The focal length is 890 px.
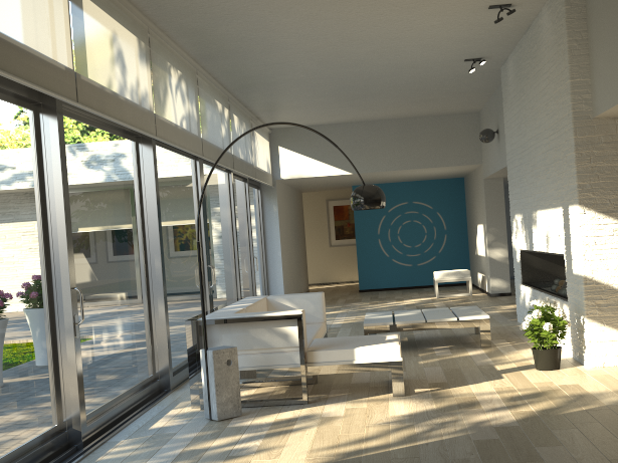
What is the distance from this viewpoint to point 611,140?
6.94 metres

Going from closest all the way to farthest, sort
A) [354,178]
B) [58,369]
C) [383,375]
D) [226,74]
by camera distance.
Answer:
[58,369], [383,375], [226,74], [354,178]

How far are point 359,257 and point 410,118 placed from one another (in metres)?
4.30

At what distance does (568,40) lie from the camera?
698 centimetres

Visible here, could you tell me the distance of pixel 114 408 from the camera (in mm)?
6101

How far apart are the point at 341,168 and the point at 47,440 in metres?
10.1

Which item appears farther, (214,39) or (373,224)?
(373,224)

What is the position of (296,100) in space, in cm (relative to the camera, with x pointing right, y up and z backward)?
(-16, 177, -1214)

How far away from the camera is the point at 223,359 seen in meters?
5.95

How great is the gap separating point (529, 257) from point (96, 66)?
5946 millimetres

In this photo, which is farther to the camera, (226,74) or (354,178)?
(354,178)

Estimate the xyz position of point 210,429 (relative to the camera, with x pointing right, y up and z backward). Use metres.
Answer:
(-0.63, -1.27, -5.67)

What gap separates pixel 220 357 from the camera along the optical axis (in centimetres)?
594

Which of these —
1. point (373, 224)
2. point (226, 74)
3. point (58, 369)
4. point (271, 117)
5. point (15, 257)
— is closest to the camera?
point (15, 257)

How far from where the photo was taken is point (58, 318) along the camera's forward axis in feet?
17.8

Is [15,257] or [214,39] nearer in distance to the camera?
[15,257]

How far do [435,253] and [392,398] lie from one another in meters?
12.0

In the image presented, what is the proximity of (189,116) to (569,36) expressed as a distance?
365 cm

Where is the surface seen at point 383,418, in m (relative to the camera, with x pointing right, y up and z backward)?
(0.47, -1.19, -5.62)

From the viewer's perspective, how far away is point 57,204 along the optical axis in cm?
543

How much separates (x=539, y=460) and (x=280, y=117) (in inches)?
386

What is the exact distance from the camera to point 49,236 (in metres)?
5.44

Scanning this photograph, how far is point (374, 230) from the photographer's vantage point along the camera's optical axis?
18.2 metres
